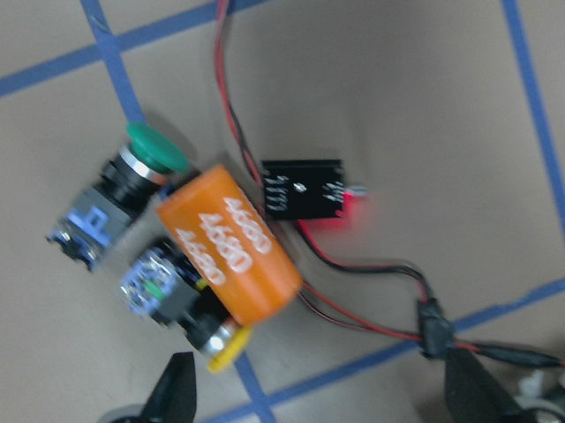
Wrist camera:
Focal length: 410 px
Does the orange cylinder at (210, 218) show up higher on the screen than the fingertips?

Yes.

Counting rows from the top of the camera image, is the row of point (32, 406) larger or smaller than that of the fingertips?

Larger.

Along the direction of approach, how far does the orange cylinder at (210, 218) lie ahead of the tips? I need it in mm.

About 62 millimeters.

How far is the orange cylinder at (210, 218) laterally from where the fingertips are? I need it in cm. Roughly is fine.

Left 5 centimeters.

